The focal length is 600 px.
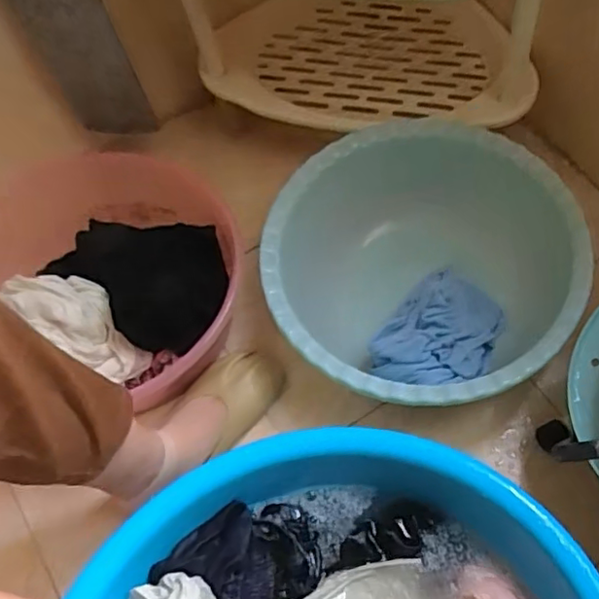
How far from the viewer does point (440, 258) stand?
783 mm

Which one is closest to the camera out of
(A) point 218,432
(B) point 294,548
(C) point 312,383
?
(B) point 294,548

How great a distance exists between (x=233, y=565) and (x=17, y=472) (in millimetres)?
205

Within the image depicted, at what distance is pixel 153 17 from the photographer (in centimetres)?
89.6

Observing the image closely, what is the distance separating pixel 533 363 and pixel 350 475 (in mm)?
223

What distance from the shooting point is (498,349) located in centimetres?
73.4

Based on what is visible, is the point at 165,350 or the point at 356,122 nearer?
the point at 165,350

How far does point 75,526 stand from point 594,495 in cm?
61.2

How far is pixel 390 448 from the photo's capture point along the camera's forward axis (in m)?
0.535

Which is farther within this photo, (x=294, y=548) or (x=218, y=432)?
(x=218, y=432)

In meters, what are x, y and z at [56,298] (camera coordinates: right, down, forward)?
(-0.258, 0.004, 0.714)

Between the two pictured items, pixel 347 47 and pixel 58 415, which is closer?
pixel 58 415

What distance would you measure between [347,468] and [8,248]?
1.913 feet

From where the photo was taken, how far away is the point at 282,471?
0.568 meters

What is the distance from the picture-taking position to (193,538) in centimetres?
56.6

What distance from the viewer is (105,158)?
33.23 inches

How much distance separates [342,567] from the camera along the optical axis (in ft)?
1.845

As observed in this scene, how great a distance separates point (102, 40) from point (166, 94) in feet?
0.660

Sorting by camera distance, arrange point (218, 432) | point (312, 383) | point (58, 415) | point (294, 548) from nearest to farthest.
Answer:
point (58, 415) < point (294, 548) < point (218, 432) < point (312, 383)

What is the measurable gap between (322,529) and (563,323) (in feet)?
1.089

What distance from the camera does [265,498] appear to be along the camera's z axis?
1.961 feet

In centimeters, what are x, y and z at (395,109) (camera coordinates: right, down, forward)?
(14.1, -26.2, 86.4)

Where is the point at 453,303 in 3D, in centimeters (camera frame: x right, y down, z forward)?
(18.8, 0.7, 70.3)
